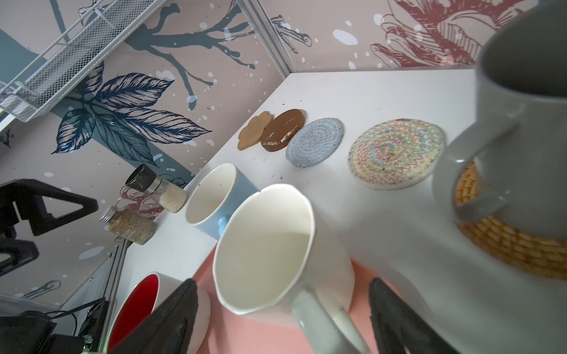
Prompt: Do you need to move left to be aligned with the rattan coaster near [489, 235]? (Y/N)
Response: N.

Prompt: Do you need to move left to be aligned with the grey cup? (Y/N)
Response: N.

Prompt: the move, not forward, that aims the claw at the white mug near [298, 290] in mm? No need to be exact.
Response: right: 9; down: 11

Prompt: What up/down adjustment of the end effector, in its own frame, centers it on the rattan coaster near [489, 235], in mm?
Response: down: 21

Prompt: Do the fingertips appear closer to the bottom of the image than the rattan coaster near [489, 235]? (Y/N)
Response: Y.

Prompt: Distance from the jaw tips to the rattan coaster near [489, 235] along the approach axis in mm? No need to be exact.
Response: 54

